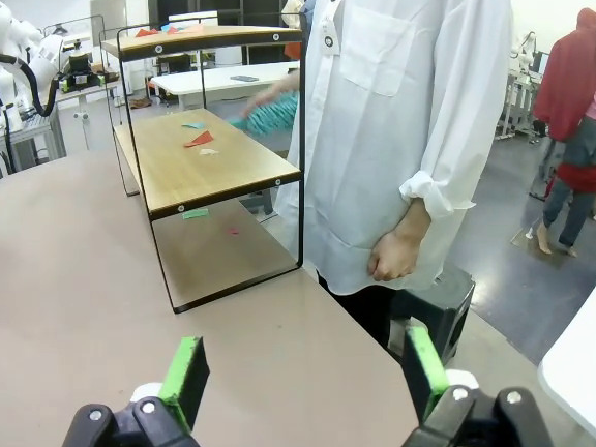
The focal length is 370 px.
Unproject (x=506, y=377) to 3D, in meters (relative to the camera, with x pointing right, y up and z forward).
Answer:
(0.849, -0.614, 1.256)

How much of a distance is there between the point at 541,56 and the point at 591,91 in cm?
282.5

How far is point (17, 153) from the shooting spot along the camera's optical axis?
2.159m

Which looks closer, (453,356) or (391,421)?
(391,421)

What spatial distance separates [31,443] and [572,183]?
2.399 metres

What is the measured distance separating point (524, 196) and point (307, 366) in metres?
2.857

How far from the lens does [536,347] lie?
4.512 ft

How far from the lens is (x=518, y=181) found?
9.250ft

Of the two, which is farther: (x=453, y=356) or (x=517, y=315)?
(x=517, y=315)

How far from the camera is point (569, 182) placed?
67.79 inches

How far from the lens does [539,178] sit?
99.81 inches

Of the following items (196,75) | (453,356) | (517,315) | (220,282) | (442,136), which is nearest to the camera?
(442,136)

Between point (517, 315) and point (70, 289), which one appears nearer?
point (70, 289)

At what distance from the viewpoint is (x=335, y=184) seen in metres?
0.655

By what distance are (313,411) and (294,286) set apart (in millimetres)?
206

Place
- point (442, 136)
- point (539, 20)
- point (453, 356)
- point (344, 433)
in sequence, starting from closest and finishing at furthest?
point (344, 433)
point (442, 136)
point (453, 356)
point (539, 20)

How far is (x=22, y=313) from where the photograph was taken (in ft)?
1.498

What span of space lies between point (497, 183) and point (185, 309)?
294.2cm

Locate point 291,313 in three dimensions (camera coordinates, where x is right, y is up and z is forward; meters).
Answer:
(-0.009, -0.120, 0.492)

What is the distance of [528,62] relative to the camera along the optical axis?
11.569 ft

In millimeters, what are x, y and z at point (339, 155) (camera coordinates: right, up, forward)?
(72, 116, 630)

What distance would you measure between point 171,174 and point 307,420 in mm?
352

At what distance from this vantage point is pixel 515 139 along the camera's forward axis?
12.643 ft
